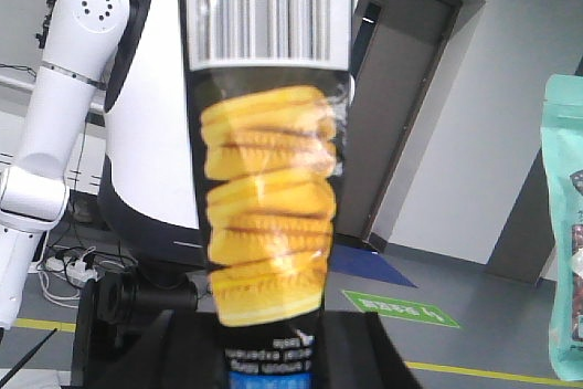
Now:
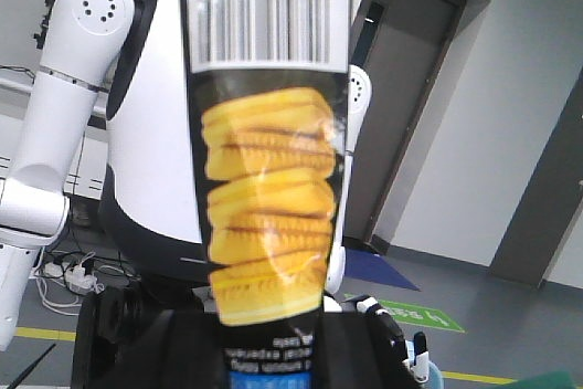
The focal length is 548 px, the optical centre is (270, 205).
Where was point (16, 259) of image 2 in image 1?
[19, 242]
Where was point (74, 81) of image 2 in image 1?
[74, 75]
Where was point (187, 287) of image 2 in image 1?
[182, 271]
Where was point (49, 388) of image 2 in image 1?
[50, 372]
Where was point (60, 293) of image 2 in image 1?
[61, 286]
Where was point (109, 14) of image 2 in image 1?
[106, 14]
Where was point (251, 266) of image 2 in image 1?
moved
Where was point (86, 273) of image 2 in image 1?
[87, 267]
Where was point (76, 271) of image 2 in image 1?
[77, 265]
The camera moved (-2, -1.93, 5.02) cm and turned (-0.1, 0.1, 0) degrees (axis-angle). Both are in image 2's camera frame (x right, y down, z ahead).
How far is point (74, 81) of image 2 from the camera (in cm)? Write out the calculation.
Same point in image 1: (74, 75)
Lens distortion: small
Corrected for the turn = (74, 75) rotated by (0.1, -0.1, 0) degrees = (73, 74)
Parallax in y = 74 - 81 = -7 px, too small to triangulate
Estimated depth ≈ 72.9 cm
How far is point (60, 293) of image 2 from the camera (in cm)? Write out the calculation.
Same point in image 1: (61, 286)
Lens distortion: small
Corrected for the turn = (61, 286) rotated by (0.1, -0.1, 0) degrees = (60, 285)
Parallax in y = 285 - 293 = -8 px, too small to triangulate
Estimated depth ≈ 213.6 cm
